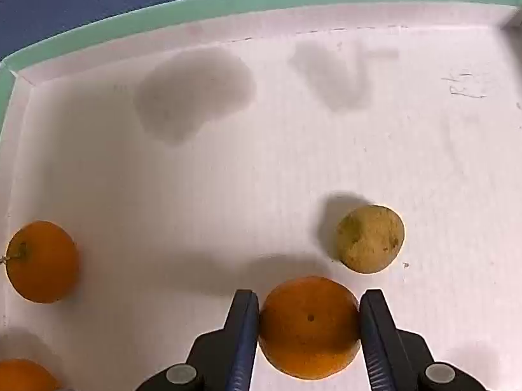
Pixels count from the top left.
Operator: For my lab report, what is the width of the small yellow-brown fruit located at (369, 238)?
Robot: 2.4 cm
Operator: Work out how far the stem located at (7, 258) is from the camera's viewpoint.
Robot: 12.7 cm
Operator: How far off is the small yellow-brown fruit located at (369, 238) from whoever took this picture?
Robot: 13.0 cm
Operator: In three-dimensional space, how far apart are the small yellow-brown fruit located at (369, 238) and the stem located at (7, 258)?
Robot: 14.6 cm
